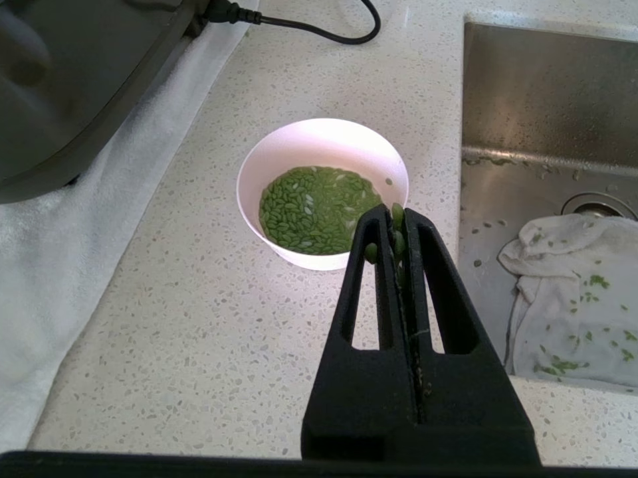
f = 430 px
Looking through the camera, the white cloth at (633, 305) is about four hundred eighty-five millimetres away.
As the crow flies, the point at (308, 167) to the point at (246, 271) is ninety-seven millimetres.
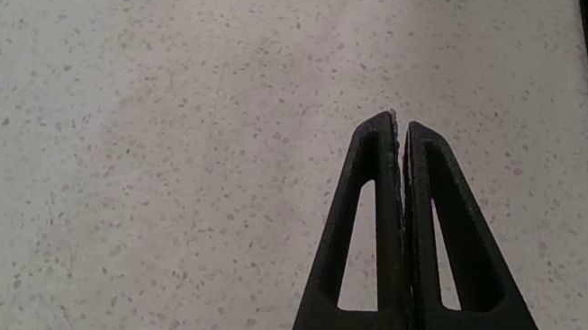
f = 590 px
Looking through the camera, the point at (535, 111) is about three hundred twenty-six millimetres away.
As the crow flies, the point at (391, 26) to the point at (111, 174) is one hundred eighty-eight millimetres.
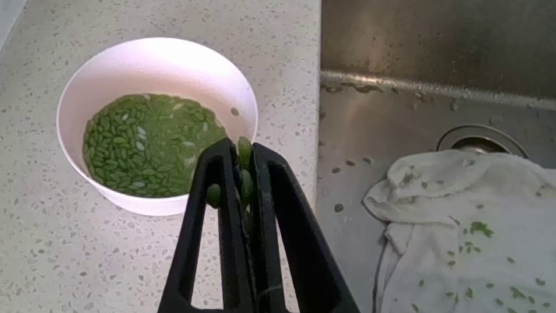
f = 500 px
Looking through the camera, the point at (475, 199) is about five hundred seventy-nine millimetres away.
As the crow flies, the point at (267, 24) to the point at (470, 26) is two hundred ninety-three millimetres.
